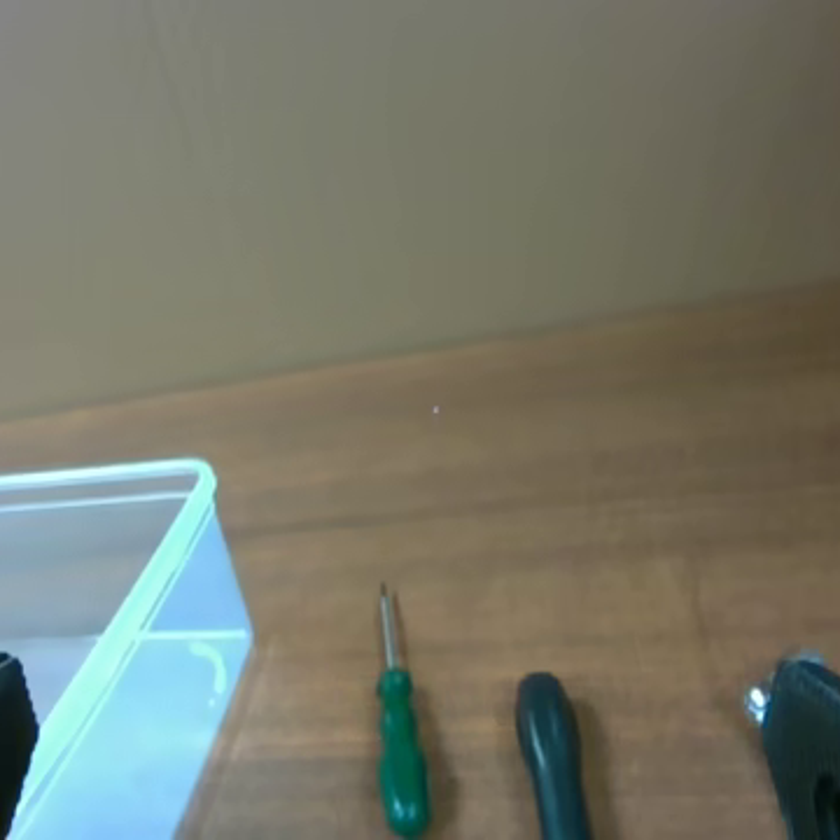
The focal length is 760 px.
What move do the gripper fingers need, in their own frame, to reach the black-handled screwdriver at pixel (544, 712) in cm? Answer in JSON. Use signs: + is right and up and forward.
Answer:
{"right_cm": 5.3, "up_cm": -14.9, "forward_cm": 14.2}
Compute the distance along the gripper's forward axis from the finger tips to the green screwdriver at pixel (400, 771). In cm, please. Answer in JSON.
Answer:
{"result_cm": 12.7}
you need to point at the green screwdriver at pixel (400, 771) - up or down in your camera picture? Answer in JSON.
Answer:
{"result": "down"}
